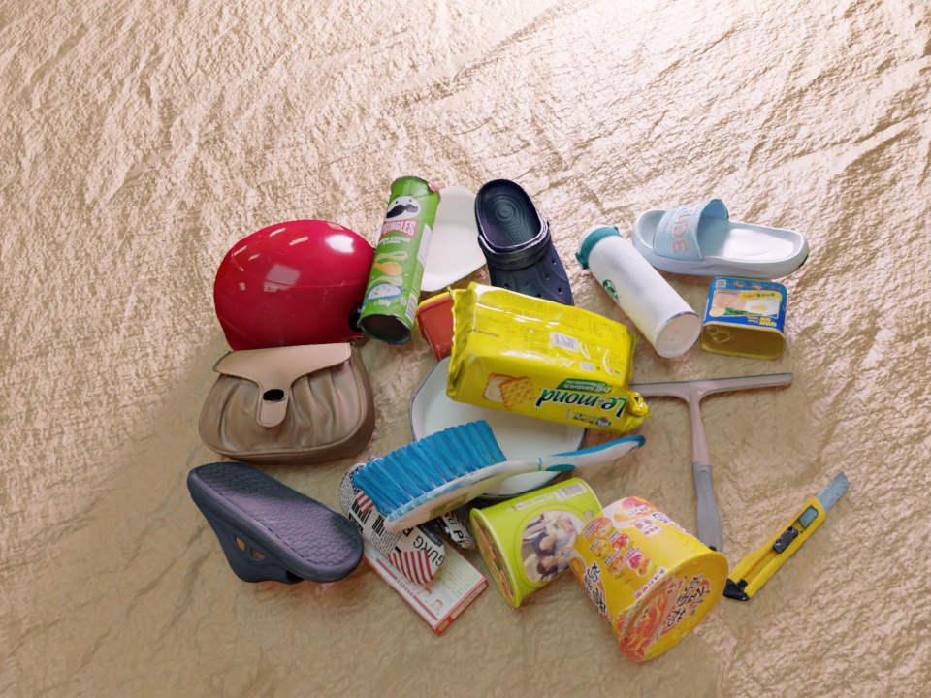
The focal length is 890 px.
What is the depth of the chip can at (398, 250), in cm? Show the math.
Edges: (416, 176), (380, 340)
Physical size parallel to the image plane ≈ 22.2 cm
Size in the image = √((416 - 380)² + (340 - 176)²) = 168 px
Depth = focal length × physical size / size in the image = 890 × 22.2 / 168 = 117.6 cm
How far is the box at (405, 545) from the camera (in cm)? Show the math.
Edges: (340, 482), (440, 569)
Physical size parallel to the image plane ≈ 14.4 cm
Size in the image = √((440 - 340)² + (569 - 482)²) = 133 px
Depth = focal length × physical size / size in the image = 890 × 14.4 / 133 = 96.4 cm
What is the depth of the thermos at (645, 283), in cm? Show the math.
Edges: (587, 229), (690, 348)
Physical size parallel to the image plane ≈ 20.1 cm
Size in the image = √((690 - 587)² + (348 - 229)²) = 157 px
Depth = focal length × physical size / size in the image = 890 × 20.1 / 157 = 113.9 cm
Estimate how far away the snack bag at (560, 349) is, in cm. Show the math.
Edges: (448, 370), (650, 412)
Physical size parallel to the image plane ≈ 23.8 cm
Size in the image = √((650 - 448)² + (412 - 370)²) = 206 px
Depth = focal length × physical size / size in the image = 890 × 23.8 / 206 = 102.8 cm
